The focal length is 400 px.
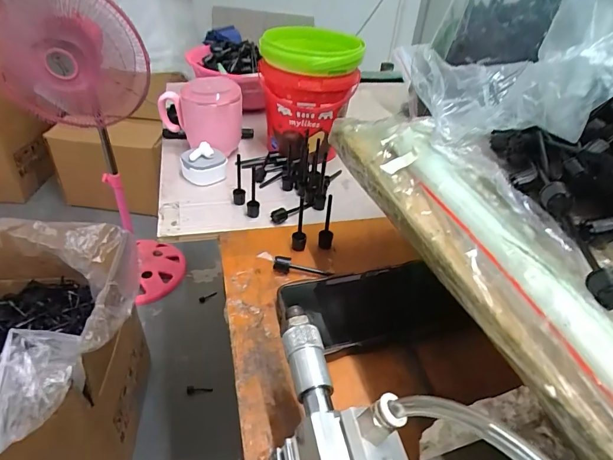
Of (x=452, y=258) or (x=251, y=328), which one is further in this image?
(x=251, y=328)

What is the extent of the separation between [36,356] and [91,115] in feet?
2.055

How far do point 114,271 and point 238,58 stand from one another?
45.6cm

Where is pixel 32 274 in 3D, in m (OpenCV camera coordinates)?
(-0.616, 0.100, 0.890)

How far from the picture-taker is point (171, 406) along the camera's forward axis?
3.308 feet

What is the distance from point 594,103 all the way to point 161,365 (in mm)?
1108

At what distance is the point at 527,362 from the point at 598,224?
4.22 inches

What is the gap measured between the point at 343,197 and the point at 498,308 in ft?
1.148

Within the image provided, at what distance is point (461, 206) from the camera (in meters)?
0.233

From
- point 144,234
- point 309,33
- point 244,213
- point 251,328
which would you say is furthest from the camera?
point 144,234

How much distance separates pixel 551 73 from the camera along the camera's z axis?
0.226 metres

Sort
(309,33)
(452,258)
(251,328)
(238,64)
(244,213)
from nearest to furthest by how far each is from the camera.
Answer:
(452,258)
(251,328)
(244,213)
(309,33)
(238,64)

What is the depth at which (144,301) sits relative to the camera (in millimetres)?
1233

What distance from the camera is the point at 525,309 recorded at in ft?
0.585

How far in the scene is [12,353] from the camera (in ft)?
1.735

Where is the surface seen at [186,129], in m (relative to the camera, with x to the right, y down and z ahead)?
(-0.177, -0.148, 0.583)

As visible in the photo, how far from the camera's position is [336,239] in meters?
0.422

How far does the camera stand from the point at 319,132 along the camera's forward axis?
1.735 feet

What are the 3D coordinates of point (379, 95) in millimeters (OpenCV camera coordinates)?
(154, -283, 834)

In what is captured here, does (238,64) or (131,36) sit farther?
(131,36)

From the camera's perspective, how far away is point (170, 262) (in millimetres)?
1338

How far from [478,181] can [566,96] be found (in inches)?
2.67

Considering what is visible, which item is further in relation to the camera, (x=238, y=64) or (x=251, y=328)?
(x=238, y=64)
